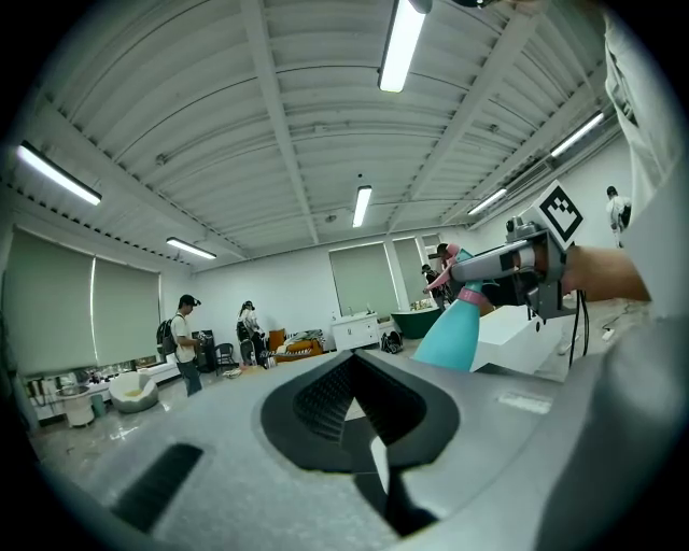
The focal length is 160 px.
Operator: How far from the camera would you say the point at <286, 311> is in metres? Tell me briefly.
Robot: Roughly 3.82 metres.
Operator: distance camera the point at <309, 174>
Give it in metres. Tell me briefly.
Robot: It's roughly 1.98 metres from the lens.
Operator: How far is the point at <211, 283> from the point at <431, 200> in metres? Tell me briefly.
Robot: The distance is about 5.77 metres.
Operator: From the camera, how far is the point at <275, 264> in metres? Tell me briefly.
Robot: Approximately 4.01 metres.
Operator: The point at <211, 283> and the point at <445, 181>: which of them is farther from the lens? Tell me briefly.
Robot: I think the point at <211, 283>.
Operator: Depth check: which is nearer the camera, the point at <345, 139> or the point at <431, 200>? Tell me briefly.
Robot: The point at <345, 139> is closer.
